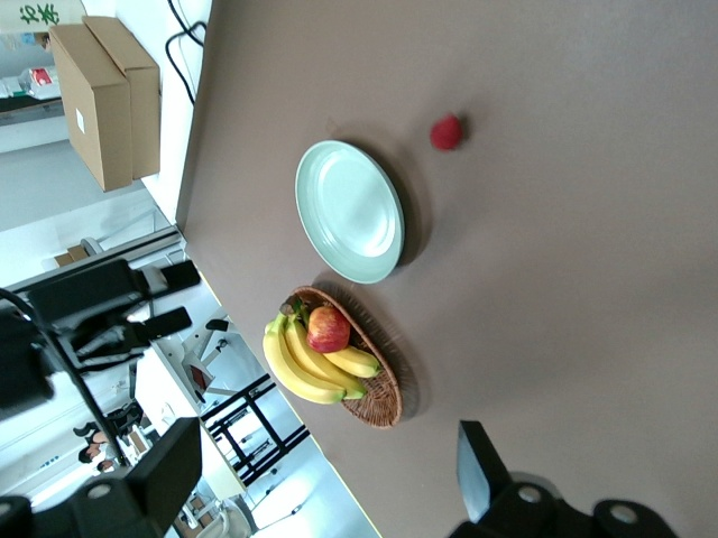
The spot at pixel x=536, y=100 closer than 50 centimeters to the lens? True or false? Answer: true
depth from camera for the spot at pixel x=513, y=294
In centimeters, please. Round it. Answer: ~47 centimeters
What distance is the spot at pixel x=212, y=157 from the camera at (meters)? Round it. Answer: ~0.81 meters
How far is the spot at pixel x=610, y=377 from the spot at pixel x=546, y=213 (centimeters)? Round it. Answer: ~18 centimeters
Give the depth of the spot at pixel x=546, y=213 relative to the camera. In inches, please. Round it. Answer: ~16 inches
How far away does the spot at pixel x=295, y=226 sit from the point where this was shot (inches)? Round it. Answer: ~28 inches
